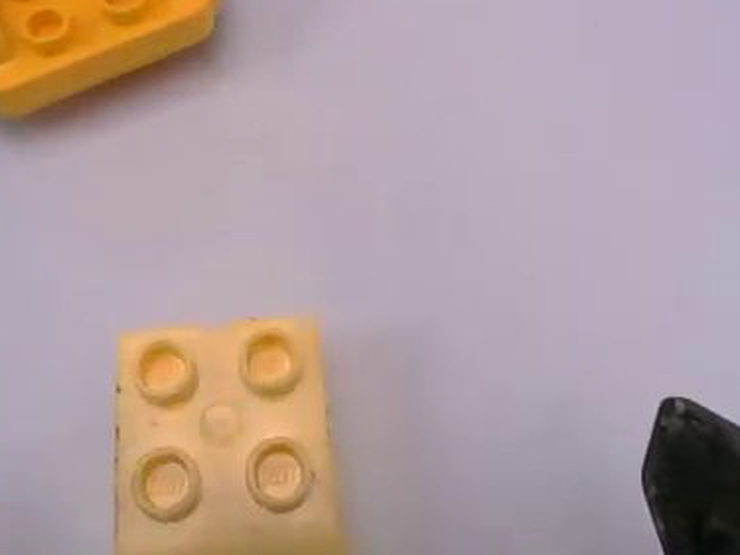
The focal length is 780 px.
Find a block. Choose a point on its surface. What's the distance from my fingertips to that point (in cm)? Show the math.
Where the fingertips would meet: at (270, 447), depth ≈ 9.5 cm
Block: at (229, 538), depth ≈ 10.6 cm
Forward = object depth - fingertip depth = 10.6 - 9.5 = 1.1 cm
Right of the fingertips ≈ -0.5 cm
Down from the fingertips ≈ 1.7 cm
Straight-line distance = sqrt(forward^2 + right^2 + down^2) = sqrt(1.1^2 + (-0.5)^2 + 1.7^2) = 2.1 cm
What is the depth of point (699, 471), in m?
0.08
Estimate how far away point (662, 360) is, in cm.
13.9
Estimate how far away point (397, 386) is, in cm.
13.8
